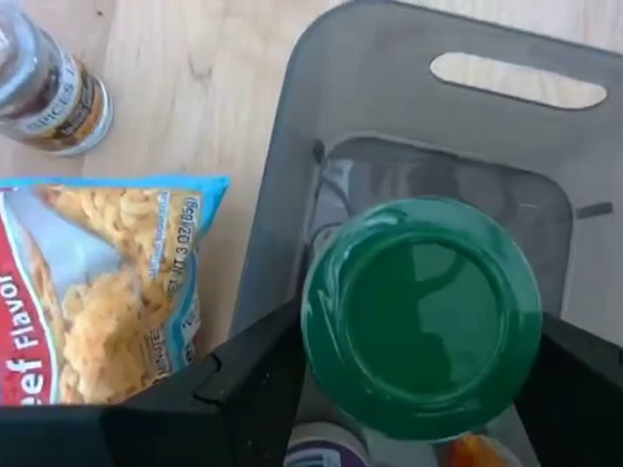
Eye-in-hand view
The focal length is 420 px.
After the green lid at 422,318 and the spice jar at 29,84 trade places, the spice jar at 29,84 ends up on which side of where it started in the image, right or left?
right
Starting a slow downward pan at the top of the picture, which would a viewer see before the other: the spice jar at 29,84 or the blue noodle pack at 69,299?
the spice jar
If the robot clears objects from left to right in the image, which does it pick first, the green lid at 422,318 or the spice jar at 29,84?
the spice jar
If you push the blue noodle pack at 69,299 toward the centre of the photo, on which side of it are you, left or right?
left
